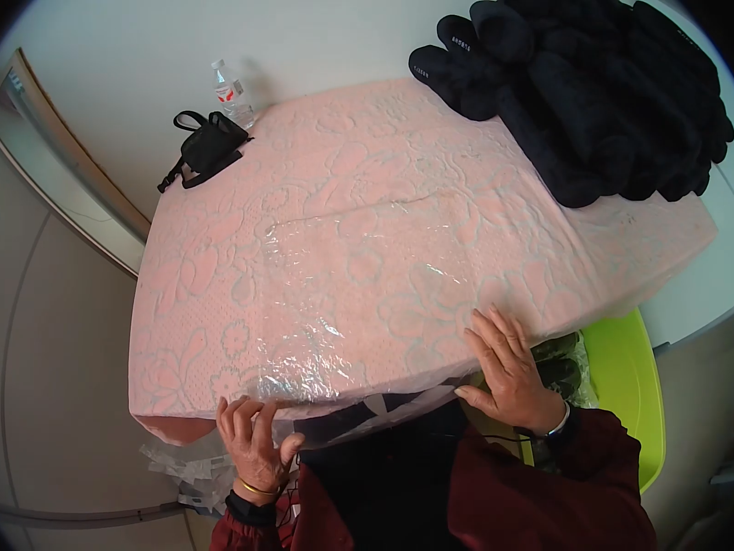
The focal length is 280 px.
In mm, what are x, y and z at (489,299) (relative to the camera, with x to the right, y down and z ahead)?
(171, 31, 367)

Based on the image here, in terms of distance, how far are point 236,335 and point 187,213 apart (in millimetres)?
333

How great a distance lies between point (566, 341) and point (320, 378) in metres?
0.87

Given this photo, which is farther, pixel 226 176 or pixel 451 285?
pixel 226 176

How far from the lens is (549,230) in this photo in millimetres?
405

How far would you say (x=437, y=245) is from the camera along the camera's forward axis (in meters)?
0.41

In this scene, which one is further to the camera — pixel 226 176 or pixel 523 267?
pixel 226 176

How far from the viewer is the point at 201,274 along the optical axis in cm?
43.5

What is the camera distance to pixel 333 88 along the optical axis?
716 millimetres

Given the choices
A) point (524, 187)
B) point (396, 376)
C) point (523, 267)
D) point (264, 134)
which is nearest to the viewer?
point (396, 376)

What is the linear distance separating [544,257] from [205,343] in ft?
1.80

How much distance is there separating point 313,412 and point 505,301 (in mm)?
355

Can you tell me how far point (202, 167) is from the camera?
0.57 metres

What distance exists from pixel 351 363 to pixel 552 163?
468 mm

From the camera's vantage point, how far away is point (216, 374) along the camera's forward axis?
1.149 ft

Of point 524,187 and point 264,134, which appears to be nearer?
point 524,187

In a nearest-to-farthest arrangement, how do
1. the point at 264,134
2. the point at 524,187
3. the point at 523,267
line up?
the point at 523,267, the point at 524,187, the point at 264,134

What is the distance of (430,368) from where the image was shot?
0.34 m

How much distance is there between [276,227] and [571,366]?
989mm

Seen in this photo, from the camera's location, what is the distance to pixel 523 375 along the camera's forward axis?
10.75 inches

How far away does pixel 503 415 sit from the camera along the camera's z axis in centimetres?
27.3

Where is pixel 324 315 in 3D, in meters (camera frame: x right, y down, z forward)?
(-0.058, 0.055, 0.378)

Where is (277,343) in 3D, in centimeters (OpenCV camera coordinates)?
(-12.1, 9.2, 36.3)
